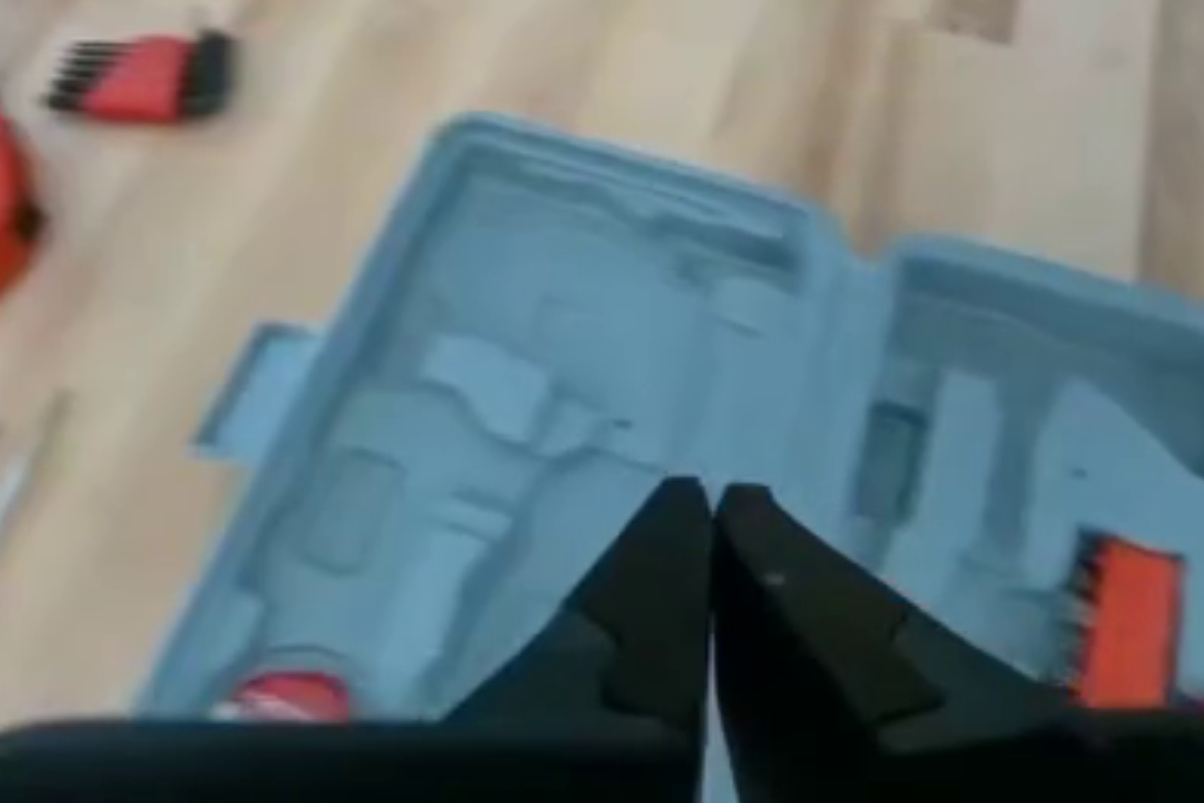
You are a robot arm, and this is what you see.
(1) I'm curious how long the red bit holder located at [158, 78] is.
A) 0.061 metres
B) 0.040 metres
C) 0.026 metres
Solution: A
